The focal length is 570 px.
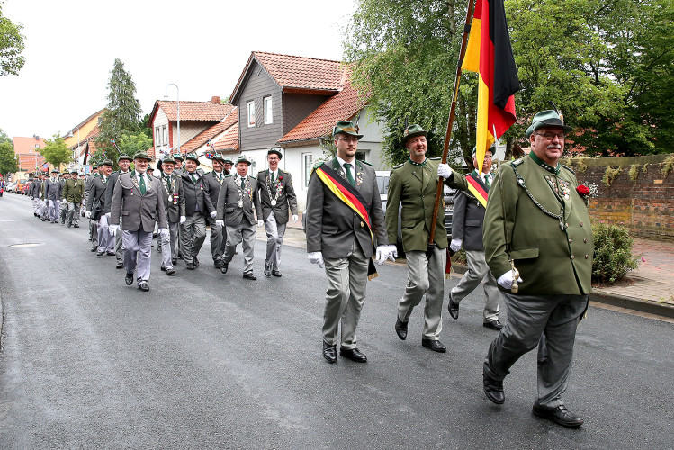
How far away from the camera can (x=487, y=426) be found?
3.78 metres

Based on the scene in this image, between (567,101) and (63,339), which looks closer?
(63,339)

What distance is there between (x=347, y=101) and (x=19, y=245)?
1497 centimetres

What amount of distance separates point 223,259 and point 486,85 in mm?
6648

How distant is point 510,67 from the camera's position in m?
4.61

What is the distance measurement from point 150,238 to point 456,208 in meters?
5.00

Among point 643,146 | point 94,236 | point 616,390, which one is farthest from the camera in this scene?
point 643,146

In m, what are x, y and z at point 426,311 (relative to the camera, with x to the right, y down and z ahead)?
(0.86, 0.84, 5.53)

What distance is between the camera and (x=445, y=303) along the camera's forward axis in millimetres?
7555

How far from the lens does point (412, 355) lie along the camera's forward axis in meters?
5.30

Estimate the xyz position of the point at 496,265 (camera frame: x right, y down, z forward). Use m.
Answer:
(1.03, 0.27, 3.71)

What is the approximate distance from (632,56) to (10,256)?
59.7 ft

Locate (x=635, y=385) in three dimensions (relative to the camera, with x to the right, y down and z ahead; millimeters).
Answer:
(2370, 1274, 4539)

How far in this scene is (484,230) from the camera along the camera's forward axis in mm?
3848

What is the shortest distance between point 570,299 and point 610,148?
16077 mm

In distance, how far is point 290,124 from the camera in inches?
1080

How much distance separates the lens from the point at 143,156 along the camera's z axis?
29.4 feet

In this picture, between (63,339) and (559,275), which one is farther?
(63,339)

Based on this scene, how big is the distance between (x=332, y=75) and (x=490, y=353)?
26.2 m

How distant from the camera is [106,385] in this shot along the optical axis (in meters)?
4.66

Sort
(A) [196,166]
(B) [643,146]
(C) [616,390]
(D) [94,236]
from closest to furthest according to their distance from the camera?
(C) [616,390], (A) [196,166], (D) [94,236], (B) [643,146]

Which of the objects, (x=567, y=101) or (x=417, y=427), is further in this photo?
(x=567, y=101)

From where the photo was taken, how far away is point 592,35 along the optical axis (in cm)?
1405
